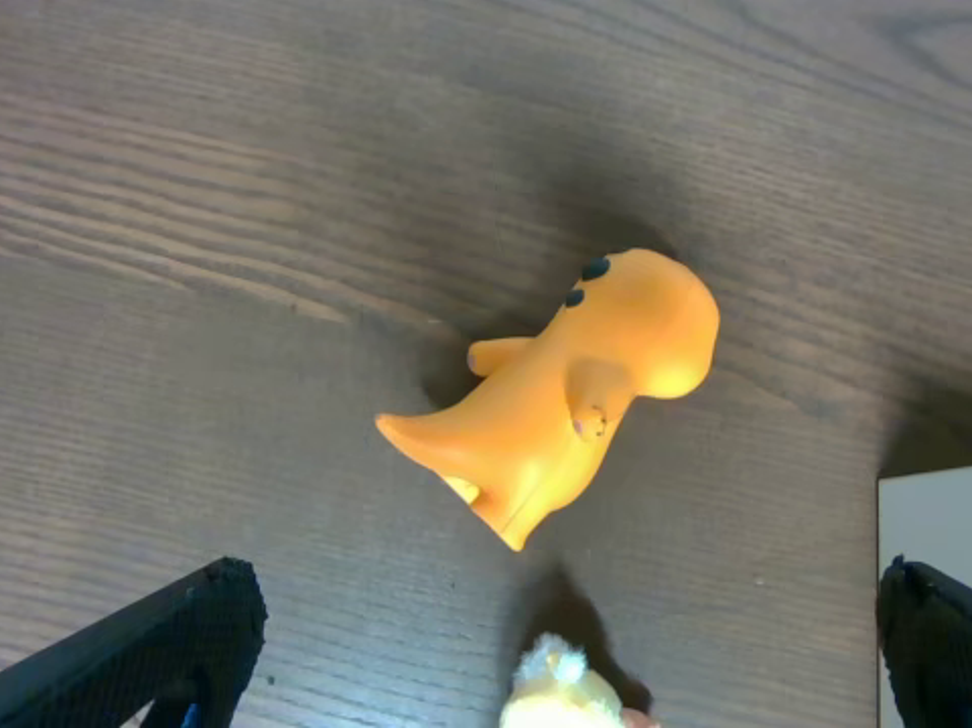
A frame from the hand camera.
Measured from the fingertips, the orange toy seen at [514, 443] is 14.9 centimeters away.
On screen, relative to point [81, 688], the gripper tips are higher.
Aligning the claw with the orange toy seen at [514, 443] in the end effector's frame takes 1.8 centimeters to the left and 6.1 centimeters down.
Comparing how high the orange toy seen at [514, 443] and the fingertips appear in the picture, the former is higher.
